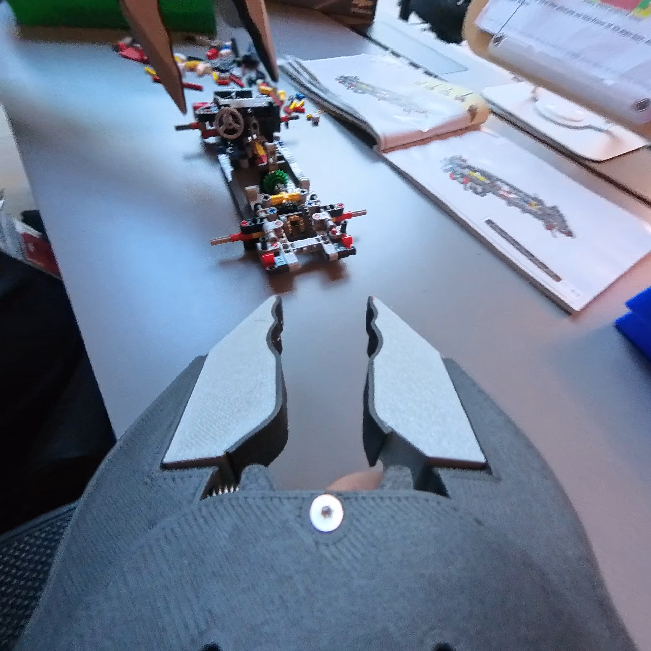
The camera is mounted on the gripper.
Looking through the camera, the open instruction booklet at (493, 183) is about 31 centimetres away.
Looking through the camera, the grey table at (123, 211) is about 23 centimetres away.
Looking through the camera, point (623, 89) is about 31 centimetres away.
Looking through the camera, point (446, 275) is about 24 centimetres away.
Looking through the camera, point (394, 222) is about 27 centimetres away.
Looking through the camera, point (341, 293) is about 21 centimetres away.
